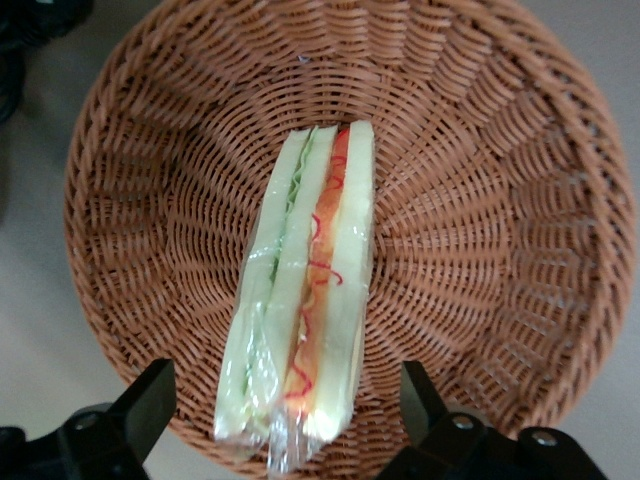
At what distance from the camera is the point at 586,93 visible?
15.8cm

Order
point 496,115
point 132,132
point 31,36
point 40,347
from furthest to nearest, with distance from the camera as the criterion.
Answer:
point 40,347
point 31,36
point 132,132
point 496,115

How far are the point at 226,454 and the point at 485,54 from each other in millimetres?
266

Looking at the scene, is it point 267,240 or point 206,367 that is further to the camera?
point 206,367

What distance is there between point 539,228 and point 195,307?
0.719ft

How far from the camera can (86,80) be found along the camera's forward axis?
0.838 feet

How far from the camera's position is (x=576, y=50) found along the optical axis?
0.658ft

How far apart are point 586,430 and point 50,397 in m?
0.421

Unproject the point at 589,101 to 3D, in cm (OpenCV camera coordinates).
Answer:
(10.9, -5.9, 15.8)

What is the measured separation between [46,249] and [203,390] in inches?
6.59

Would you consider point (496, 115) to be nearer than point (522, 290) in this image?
Yes

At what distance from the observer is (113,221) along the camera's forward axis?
23.4cm

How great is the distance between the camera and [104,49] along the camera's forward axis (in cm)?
24.7

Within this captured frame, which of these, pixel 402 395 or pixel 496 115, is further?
pixel 496 115

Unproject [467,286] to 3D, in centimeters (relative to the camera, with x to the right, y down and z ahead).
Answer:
(8.4, 2.4, 22.5)

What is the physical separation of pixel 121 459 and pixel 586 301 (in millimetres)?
193

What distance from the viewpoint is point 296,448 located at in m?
0.137

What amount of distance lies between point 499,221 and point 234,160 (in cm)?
15.7

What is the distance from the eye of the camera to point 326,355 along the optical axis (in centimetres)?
14.5

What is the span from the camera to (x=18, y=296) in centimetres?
31.5

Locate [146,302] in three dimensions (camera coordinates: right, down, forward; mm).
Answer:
(-117, 38, 256)

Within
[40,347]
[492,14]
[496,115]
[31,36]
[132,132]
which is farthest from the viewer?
[40,347]

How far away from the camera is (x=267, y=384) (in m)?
0.141
